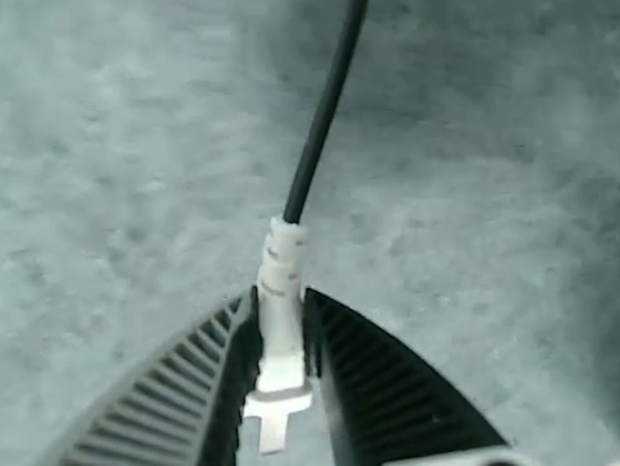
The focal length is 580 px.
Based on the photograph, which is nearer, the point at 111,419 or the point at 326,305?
the point at 111,419

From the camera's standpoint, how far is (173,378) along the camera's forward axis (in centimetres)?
10.0

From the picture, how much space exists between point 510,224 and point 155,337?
132 millimetres

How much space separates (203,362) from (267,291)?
31mm

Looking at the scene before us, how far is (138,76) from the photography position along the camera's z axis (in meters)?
0.187

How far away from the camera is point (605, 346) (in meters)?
0.171

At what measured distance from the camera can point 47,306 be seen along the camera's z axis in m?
0.228

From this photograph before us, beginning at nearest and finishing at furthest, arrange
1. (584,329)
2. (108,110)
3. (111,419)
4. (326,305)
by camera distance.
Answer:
(111,419), (326,305), (584,329), (108,110)

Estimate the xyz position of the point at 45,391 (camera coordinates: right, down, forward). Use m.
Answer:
(-0.108, 0.064, 0.242)

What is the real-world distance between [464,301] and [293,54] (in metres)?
0.092

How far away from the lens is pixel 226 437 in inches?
3.80

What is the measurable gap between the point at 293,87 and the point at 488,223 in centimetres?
7.1

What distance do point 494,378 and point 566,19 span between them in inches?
4.29

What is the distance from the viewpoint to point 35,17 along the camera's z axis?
192mm

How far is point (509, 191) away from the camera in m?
0.165

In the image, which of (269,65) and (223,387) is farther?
(269,65)

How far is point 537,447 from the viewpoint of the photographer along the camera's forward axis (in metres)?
0.188

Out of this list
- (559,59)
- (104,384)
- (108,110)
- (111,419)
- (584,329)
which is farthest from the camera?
(104,384)

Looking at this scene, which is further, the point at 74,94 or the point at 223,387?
the point at 74,94

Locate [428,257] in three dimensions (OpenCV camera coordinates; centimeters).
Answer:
(3.7, 0.8, 17.8)

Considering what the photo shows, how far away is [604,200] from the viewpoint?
158mm

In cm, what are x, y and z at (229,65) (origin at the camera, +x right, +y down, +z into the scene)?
(-2.5, -5.1, 17.6)

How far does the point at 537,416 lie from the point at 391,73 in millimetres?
117
